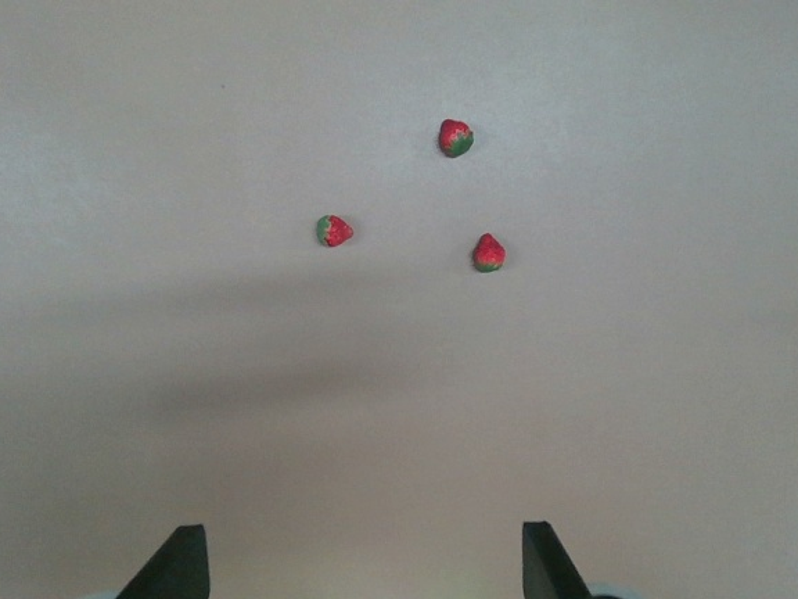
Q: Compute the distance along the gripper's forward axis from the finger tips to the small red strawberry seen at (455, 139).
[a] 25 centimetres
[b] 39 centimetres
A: b
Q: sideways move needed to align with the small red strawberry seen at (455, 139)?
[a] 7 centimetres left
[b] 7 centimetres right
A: b
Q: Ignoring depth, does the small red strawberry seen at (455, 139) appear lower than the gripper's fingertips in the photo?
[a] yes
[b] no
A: b
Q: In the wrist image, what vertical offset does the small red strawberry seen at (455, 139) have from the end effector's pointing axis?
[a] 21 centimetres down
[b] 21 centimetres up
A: b
